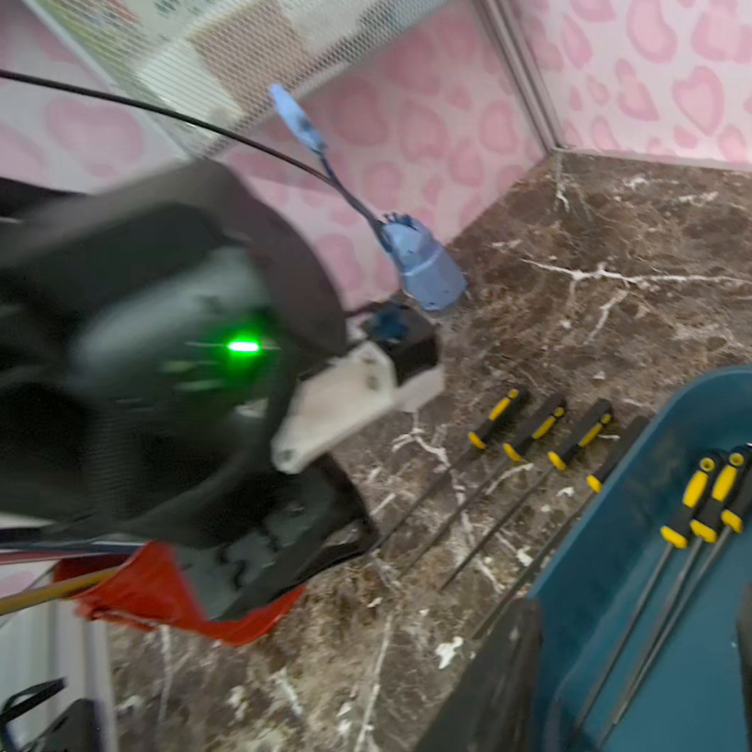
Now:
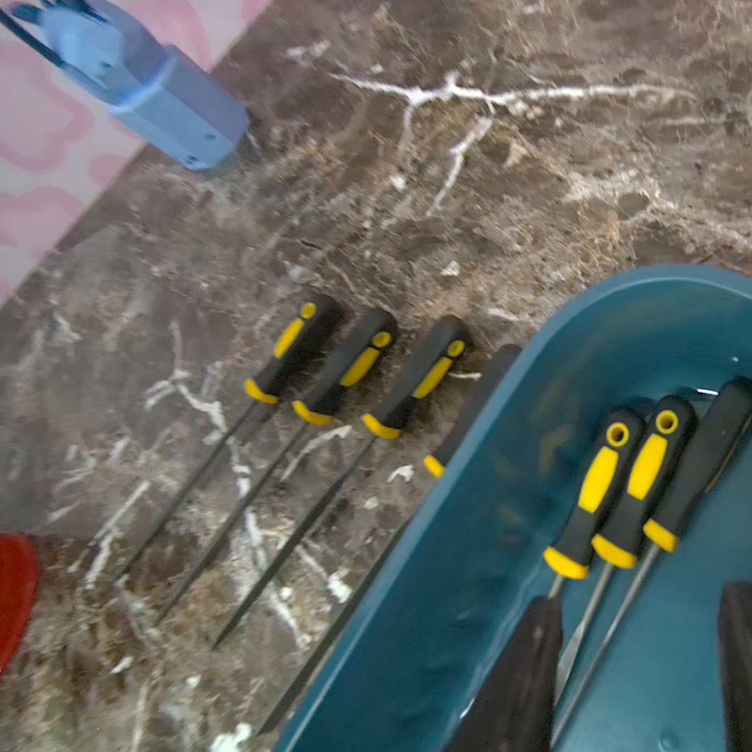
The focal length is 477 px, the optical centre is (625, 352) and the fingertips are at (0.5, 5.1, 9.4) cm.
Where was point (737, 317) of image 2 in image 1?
out of view
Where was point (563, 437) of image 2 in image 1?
[675, 464]
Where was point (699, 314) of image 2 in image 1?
out of view
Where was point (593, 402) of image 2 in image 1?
[691, 449]
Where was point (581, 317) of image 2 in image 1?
[690, 394]
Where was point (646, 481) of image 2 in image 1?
[723, 491]
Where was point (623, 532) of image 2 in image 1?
[709, 518]
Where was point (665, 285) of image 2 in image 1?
[742, 375]
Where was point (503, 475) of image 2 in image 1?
[635, 489]
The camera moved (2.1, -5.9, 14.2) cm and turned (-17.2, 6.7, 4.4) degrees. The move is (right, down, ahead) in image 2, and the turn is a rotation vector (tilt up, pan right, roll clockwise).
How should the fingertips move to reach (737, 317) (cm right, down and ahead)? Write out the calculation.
Same point in image 1: out of view, so can't triangulate
Depth by eye ≈ 14.5 cm
Right of the camera = (x − centre x) × depth ÷ focal length = (737 − 625) × 14.5 ÷ 477 = 3.4 cm
Down from the camera = (y − centre y) × depth ÷ focal length = (317 − 352) × 14.5 ÷ 477 = -1.1 cm
From the fingertips = (right, down, depth) − fingertips = (3.4, -1.1, 14.5) − (0.5, 5.1, 9.4) = (2.9, -6.2, 5.1) cm
Between the fingers? no
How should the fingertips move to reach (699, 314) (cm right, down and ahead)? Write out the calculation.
Same point in image 1: out of view, so can't triangulate
Depth by eye ≈ 15.4 cm
Right of the camera = (x − centre x) × depth ÷ focal length = (699 − 625) × 15.4 ÷ 477 = 2.4 cm
Down from the camera = (y − centre y) × depth ÷ focal length = (314 − 352) × 15.4 ÷ 477 = -1.2 cm
From the fingertips = (right, down, depth) − fingertips = (2.4, -1.2, 15.4) − (0.5, 5.1, 9.4) = (1.9, -6.3, 6.0) cm
Between the fingers? no
